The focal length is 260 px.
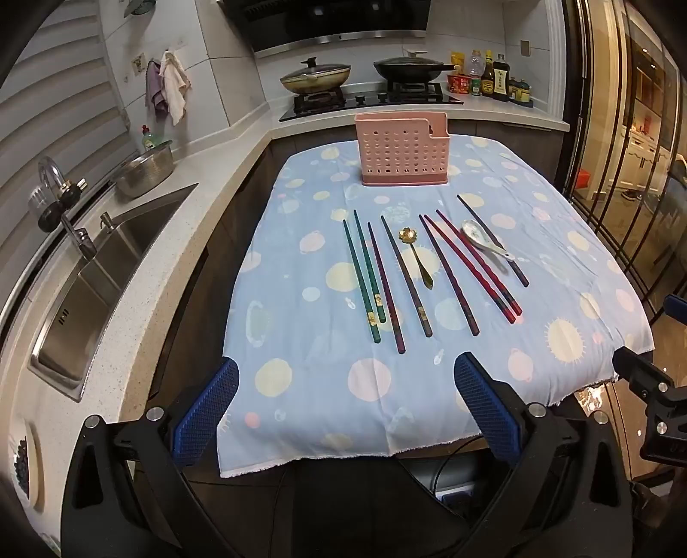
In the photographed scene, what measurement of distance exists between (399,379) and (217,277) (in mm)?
414

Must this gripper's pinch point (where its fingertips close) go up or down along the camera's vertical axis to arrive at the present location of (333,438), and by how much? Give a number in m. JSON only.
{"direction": "down", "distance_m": 0.133}

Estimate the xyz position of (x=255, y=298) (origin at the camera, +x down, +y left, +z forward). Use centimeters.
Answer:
(2.8, 12.7, 36.2)

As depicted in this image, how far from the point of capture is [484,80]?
93.6 cm

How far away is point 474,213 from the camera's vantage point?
0.421 meters

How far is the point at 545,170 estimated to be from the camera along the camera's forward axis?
0.921 meters

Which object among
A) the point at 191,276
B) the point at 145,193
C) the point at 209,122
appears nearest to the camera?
the point at 191,276

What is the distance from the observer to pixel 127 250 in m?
0.621

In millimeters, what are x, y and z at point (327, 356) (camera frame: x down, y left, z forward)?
(88, 19, 287)

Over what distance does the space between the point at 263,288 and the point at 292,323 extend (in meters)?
0.084

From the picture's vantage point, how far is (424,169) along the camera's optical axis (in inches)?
19.32

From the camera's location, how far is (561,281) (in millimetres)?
297

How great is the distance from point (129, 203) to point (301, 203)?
2.219 ft

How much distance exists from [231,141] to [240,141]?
5.1cm

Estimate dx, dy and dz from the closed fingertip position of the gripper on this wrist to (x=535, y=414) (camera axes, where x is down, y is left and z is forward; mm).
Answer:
(8, -60, -72)

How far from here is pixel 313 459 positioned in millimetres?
280

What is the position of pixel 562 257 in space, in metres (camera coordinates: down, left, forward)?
(-0.034, -0.361, 0.326)

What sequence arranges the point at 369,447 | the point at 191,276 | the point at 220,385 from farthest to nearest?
the point at 191,276, the point at 369,447, the point at 220,385

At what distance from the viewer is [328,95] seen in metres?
0.980

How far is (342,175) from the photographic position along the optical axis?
22.65 inches

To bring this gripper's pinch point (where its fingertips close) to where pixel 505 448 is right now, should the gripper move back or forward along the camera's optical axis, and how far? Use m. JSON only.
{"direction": "back", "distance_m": 0.073}

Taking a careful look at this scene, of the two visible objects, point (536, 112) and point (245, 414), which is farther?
point (536, 112)

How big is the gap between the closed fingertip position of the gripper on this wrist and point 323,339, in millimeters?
178

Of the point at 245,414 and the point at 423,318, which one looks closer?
the point at 245,414

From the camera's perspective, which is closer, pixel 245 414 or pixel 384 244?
pixel 245 414

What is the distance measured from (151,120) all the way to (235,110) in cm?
35.9

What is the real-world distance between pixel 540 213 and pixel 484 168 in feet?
0.665
